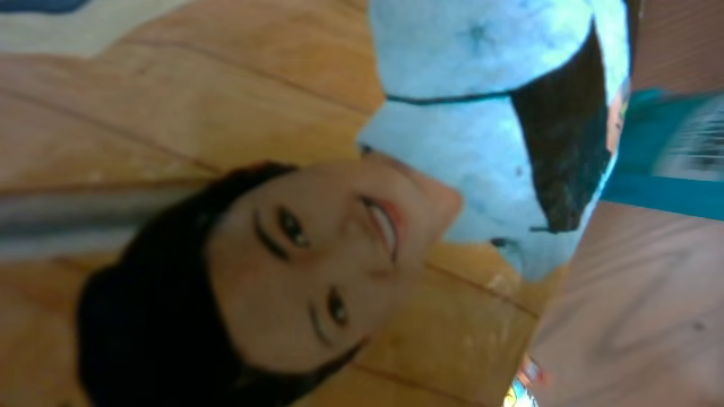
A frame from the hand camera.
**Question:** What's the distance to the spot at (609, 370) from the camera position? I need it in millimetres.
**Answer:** 262 millimetres

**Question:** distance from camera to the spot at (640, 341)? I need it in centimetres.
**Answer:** 26.7 centimetres

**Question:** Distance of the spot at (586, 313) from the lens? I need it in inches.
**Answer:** 9.6 inches

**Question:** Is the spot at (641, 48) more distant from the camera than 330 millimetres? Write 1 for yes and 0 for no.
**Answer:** 0

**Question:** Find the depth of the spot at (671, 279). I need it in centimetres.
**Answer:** 26.5 centimetres

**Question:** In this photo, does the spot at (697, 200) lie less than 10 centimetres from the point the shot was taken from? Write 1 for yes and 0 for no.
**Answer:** 0

